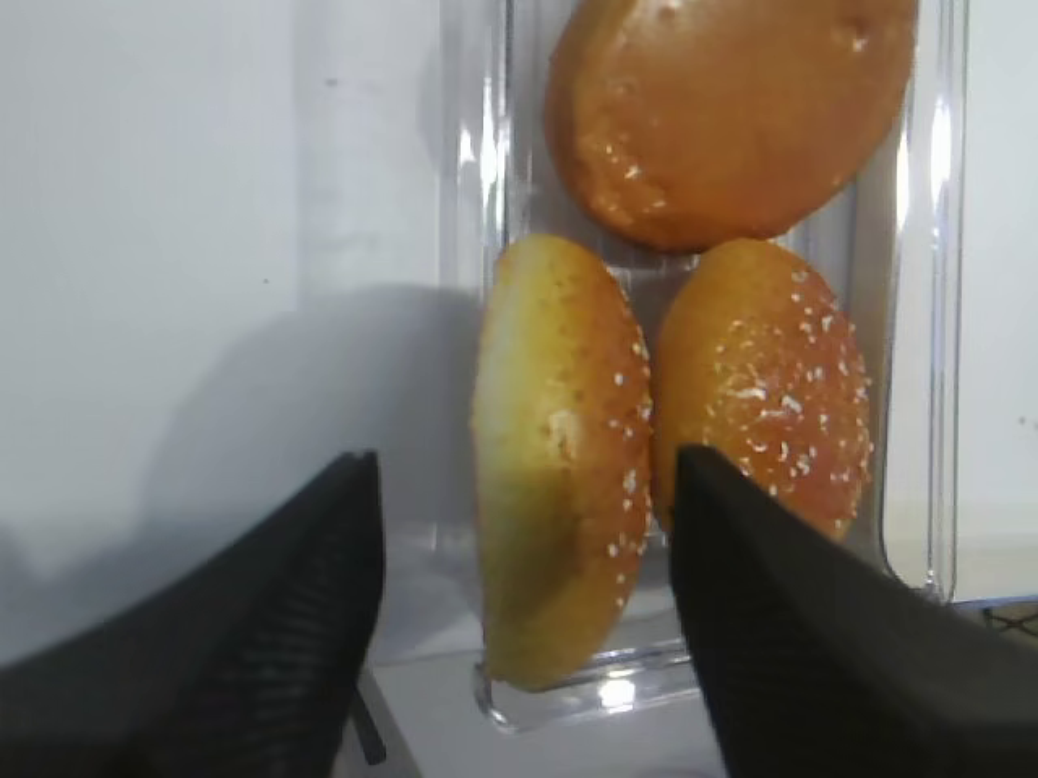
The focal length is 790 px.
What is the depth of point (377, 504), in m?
0.115
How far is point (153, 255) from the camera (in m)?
0.187
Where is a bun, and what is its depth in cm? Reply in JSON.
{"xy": [560, 406], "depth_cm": 13.3}
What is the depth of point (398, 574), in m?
0.209
